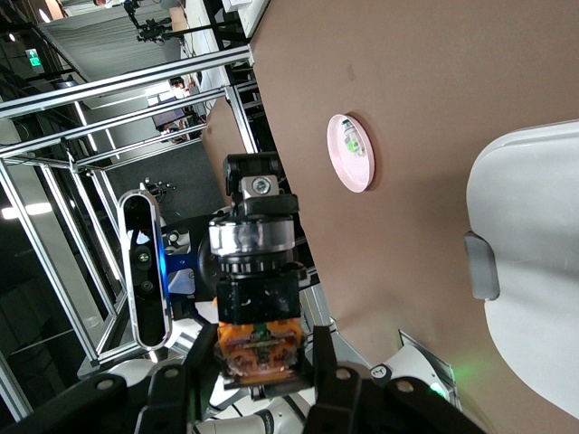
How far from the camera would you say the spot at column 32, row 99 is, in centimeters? 109.5
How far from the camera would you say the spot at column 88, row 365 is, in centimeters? 190.4
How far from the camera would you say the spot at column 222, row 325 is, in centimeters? 15.4
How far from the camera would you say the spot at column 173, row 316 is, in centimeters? 25.4
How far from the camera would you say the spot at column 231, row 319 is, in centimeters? 14.7
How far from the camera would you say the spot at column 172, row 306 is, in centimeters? 25.2
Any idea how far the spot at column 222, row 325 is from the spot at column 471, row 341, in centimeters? 64.3
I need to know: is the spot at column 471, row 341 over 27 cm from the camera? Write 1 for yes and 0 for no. 1
